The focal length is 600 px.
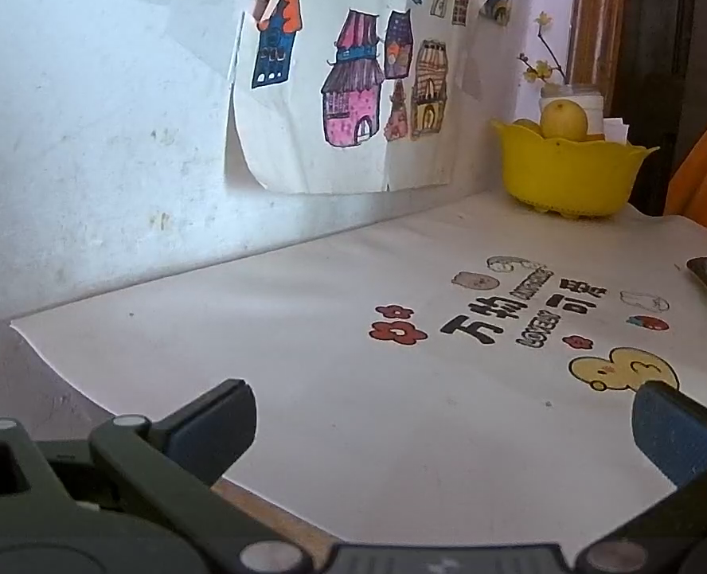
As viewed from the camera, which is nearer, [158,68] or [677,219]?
[158,68]

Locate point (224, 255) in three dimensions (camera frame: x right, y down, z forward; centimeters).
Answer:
(-8.9, -2.1, 40.0)

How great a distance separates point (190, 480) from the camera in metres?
0.081

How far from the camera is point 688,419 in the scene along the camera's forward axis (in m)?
0.102

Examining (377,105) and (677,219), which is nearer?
(377,105)

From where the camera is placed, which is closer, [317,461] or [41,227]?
[317,461]

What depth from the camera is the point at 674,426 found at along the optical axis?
10.8 centimetres

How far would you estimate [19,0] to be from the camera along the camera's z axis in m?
0.222

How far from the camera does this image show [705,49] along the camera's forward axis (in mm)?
839

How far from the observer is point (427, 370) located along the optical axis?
28.2 cm

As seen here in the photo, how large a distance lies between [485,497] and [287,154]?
0.927 ft

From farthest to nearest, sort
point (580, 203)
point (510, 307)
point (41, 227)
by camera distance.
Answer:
point (580, 203) > point (510, 307) > point (41, 227)

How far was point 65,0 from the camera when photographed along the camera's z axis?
243 mm

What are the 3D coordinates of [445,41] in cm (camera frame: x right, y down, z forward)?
(9.2, -25.9, 58.0)

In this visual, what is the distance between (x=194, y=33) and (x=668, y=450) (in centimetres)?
32.6

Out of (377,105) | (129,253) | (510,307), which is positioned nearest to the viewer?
(129,253)

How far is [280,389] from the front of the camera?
0.250 metres

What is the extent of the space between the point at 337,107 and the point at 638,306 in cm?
28.0

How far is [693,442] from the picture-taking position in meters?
0.099

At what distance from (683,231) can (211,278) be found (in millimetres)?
611

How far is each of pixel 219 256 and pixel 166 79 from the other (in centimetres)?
12.8

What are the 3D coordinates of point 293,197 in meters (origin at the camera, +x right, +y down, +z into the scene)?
(-0.047, -0.067, 0.449)

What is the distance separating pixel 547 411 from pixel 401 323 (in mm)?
109
